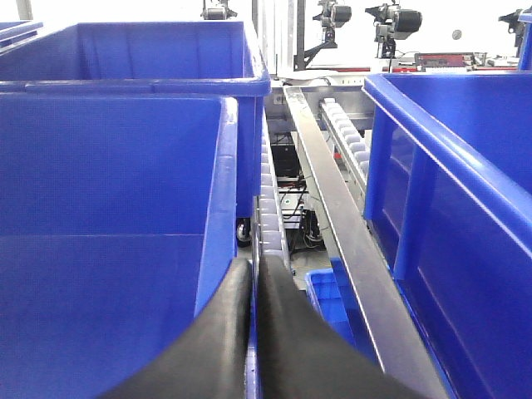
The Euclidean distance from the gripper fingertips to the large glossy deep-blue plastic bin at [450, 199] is 0.24 meters.
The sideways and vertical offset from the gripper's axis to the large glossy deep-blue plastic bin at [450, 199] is 0.15 meters right and 0.05 meters down.
